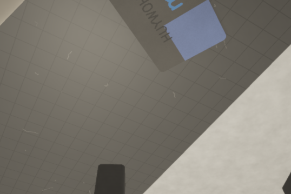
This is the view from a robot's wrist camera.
Query: Is the card at x=161, y=7 beyond where the jaws end up after a 30 cm advance along their pointing direction?
Result: Nope.
Query: How far across, left or right, is the card at x=161, y=7 from the jaws? Answer in a sentence.
Result: That's 1.3 cm to the left.
